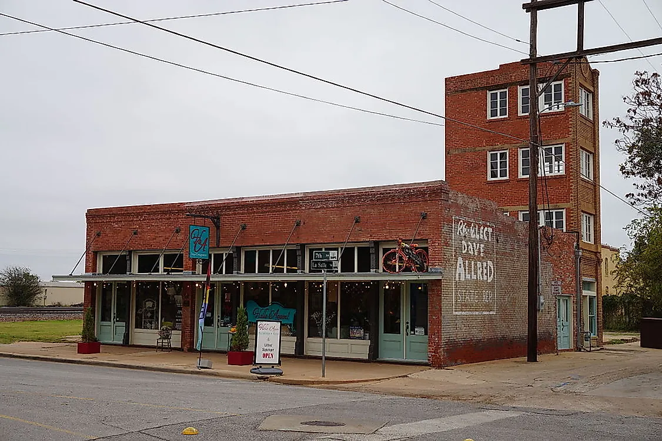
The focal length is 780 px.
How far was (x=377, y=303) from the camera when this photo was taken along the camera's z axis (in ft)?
75.8

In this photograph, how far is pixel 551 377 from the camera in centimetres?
2005

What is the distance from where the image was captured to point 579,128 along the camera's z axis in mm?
33531

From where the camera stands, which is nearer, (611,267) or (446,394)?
(446,394)

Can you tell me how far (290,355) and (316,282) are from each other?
2450 mm

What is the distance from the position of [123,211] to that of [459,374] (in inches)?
576

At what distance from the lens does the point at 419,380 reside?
19.4 m

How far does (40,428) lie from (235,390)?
5762 mm

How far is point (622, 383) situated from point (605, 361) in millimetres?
6944

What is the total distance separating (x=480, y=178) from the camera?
34875mm

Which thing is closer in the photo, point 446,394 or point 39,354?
point 446,394

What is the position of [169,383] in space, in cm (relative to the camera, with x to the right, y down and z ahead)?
(-367, 370, 1777)

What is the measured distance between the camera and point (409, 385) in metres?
18.5

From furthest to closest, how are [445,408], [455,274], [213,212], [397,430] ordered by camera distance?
[213,212] > [455,274] > [445,408] > [397,430]

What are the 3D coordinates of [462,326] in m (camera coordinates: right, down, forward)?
(3.82, 3.08, 22.64)

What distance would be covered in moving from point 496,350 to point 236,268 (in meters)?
8.80

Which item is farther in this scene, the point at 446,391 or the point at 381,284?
the point at 381,284

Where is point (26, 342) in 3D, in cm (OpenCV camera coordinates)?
(-1224, 489, 3139)

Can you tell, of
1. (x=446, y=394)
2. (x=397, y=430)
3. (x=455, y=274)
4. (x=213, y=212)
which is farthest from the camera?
(x=213, y=212)

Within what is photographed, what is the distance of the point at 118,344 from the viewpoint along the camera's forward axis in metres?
28.9

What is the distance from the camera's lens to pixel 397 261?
22219 mm

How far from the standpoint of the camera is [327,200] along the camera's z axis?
78.6 ft

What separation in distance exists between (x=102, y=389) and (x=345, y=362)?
9118 millimetres
